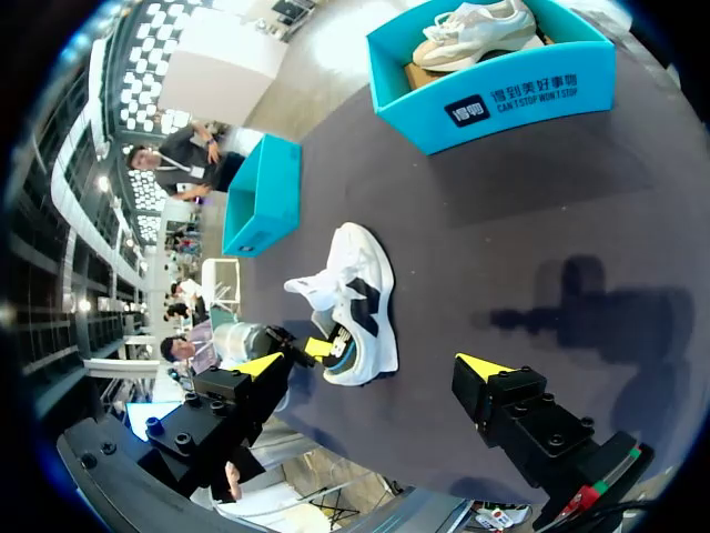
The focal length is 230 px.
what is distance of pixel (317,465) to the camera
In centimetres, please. approximately 185.3 cm
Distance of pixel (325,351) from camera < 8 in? no
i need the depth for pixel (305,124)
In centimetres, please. approximately 231.9 cm
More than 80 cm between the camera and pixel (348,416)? no
